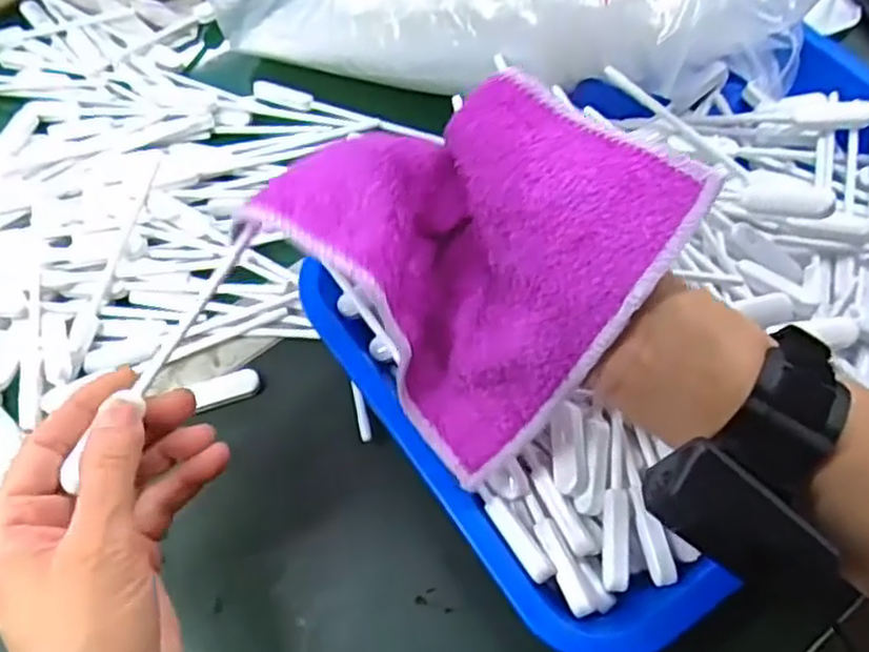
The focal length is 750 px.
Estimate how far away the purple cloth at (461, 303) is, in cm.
33.0
